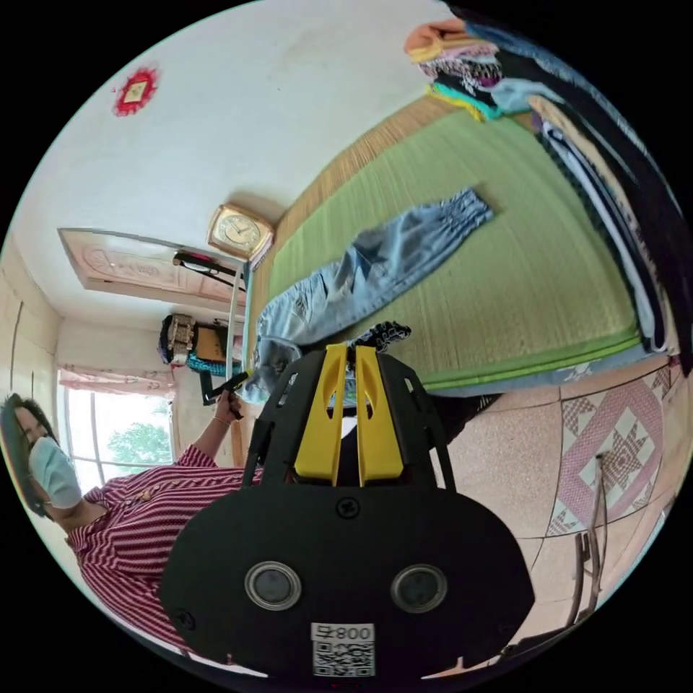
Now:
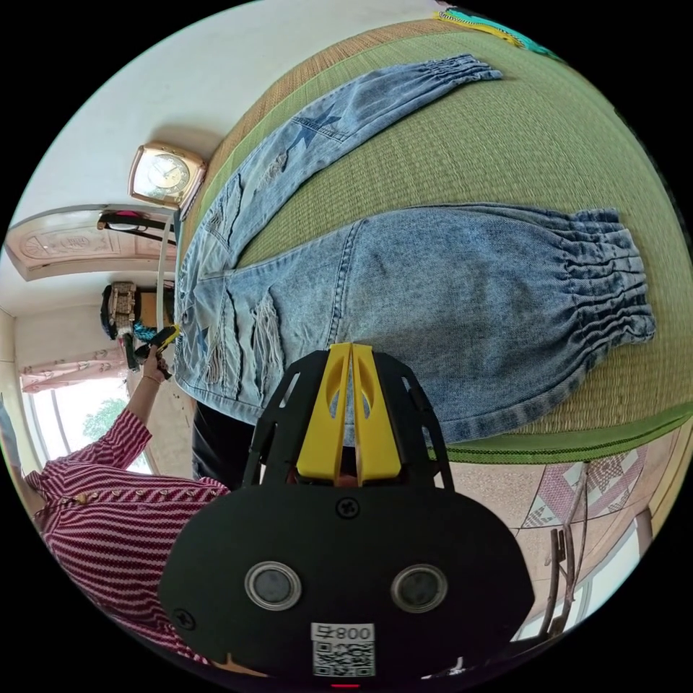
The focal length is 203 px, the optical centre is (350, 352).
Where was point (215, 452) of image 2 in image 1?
hidden
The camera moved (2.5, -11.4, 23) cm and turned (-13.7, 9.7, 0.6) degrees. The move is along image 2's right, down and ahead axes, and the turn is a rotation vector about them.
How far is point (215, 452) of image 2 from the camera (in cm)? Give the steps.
Same point in image 1: hidden, so can't triangulate
Depth ~ 47.3 cm
